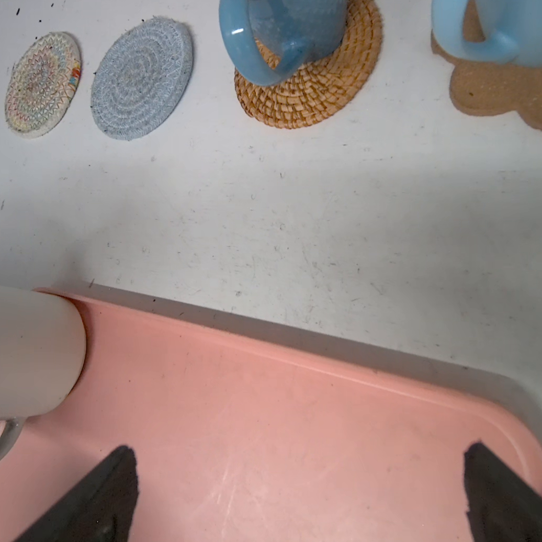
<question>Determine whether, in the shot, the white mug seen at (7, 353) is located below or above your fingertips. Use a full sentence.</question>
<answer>The white mug seen at (7, 353) appears above the fingertips in the shot.</answer>
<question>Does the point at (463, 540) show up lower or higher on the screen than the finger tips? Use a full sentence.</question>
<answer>In the picture, the point at (463, 540) appears lower than the finger tips.</answer>
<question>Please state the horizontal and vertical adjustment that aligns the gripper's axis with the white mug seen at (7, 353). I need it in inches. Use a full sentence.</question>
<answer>The alignment correction needed for the white mug seen at (7, 353) in the gripper's own frame is 7.2 in to the left and 2.3 in down.</answer>
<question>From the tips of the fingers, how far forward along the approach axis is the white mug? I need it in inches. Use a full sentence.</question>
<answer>Projected onto the approach axis, the distance from the fingertips to the white mug comes to 4.3 in.</answer>
